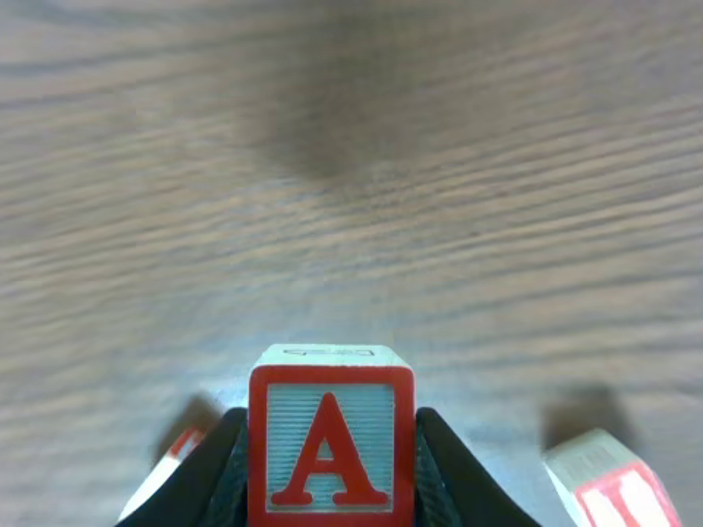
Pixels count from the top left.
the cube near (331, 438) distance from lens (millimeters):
82
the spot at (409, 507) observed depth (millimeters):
83
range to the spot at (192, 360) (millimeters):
208
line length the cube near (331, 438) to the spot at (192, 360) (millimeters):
143
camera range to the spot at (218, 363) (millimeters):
208
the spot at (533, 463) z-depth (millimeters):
211
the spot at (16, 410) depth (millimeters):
209
